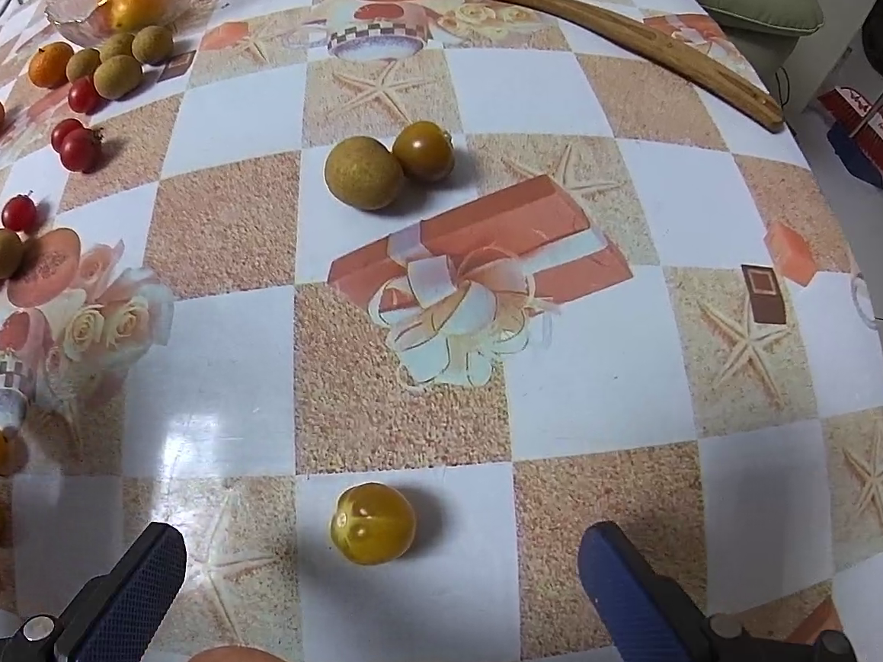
The real-world width of the yellow tomato seen at x=372, y=521 is close to 0.02 m.
Ranking the yellow tomato seen at x=372, y=521 and the red tomato seen at x=20, y=209 by depth, the farther comes out as the red tomato.
